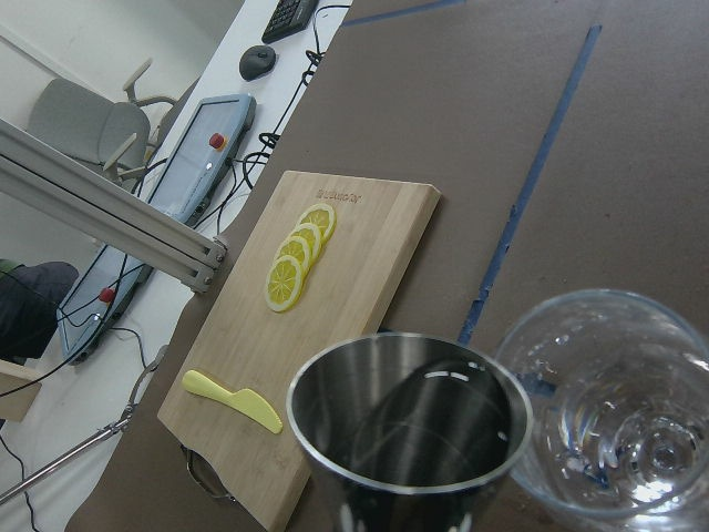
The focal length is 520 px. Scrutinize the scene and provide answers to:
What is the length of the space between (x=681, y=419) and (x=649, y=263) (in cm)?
17.6

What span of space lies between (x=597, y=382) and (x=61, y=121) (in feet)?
7.546

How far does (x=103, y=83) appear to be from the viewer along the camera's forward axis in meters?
2.306

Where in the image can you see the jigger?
(411, 428)

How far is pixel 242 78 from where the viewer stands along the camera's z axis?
1151 millimetres

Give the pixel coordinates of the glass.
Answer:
(620, 409)

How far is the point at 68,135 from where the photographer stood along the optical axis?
2.003 meters

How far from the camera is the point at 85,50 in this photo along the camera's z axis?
223.7cm

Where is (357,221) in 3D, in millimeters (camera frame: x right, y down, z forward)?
(2, -48, 516)

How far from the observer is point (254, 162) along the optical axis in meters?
0.819

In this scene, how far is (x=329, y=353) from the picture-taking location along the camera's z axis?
0.201 meters

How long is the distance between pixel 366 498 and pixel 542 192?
12.78 inches

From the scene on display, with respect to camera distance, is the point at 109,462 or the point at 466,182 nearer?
the point at 466,182

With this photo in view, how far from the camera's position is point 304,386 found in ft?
0.635

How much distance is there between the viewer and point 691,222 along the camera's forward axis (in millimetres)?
334

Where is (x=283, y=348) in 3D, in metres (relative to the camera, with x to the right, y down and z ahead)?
(-0.070, 0.078, 0.503)

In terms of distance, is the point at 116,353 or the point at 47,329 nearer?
the point at 116,353

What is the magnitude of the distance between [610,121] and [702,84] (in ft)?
0.208

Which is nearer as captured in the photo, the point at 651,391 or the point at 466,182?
the point at 651,391
